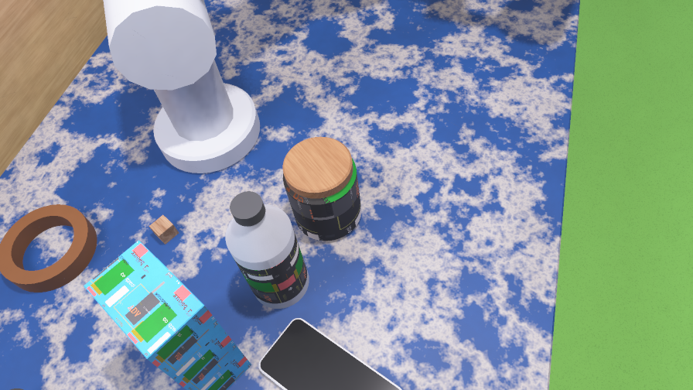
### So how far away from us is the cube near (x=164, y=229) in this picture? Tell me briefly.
It's roughly 65.6 cm from the lens.

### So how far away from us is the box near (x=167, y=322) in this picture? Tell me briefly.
It's roughly 43.5 cm from the lens.

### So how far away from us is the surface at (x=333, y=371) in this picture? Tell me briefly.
It's roughly 55.7 cm from the lens.

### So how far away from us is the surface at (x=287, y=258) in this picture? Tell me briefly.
It's roughly 53.6 cm from the lens.

